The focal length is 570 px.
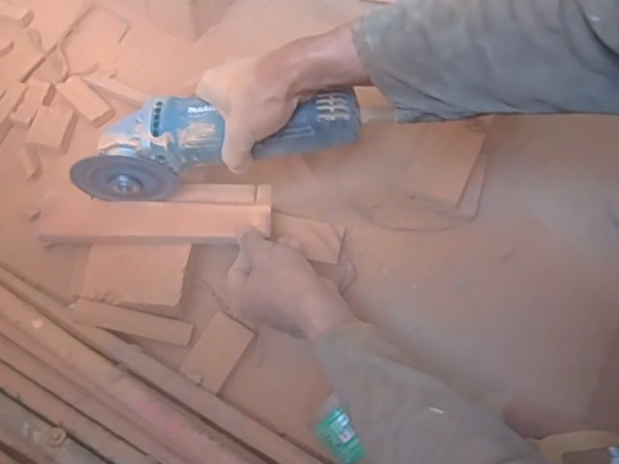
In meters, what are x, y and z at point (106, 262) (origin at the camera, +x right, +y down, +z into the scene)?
(-0.206, 0.031, 0.563)

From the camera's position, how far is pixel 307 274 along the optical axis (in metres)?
0.491

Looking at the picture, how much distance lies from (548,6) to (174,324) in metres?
0.429

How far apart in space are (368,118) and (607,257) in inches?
12.73

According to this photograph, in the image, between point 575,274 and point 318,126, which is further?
point 575,274

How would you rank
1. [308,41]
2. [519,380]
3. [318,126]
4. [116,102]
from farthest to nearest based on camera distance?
[116,102] → [519,380] → [318,126] → [308,41]

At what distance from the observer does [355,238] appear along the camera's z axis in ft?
2.072

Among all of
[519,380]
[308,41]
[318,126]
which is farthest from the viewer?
[519,380]

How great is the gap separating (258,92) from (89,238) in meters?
0.235

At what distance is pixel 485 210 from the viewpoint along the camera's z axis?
2.161 ft

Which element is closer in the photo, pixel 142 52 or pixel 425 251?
pixel 425 251

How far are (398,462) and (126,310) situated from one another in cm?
31.0

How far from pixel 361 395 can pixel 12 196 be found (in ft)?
1.510

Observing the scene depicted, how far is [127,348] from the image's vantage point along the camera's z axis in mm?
544

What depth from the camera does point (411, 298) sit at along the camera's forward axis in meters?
0.616

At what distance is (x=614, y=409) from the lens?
0.569m

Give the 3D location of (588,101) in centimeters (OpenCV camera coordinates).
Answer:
(17.6, -8.3, 37.2)

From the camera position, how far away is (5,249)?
607 millimetres

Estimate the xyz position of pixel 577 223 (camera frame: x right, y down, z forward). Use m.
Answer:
(0.295, -0.010, 0.652)

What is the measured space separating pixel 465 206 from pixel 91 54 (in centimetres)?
50.6

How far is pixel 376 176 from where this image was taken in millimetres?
633

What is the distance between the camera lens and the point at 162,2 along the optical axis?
0.684 metres
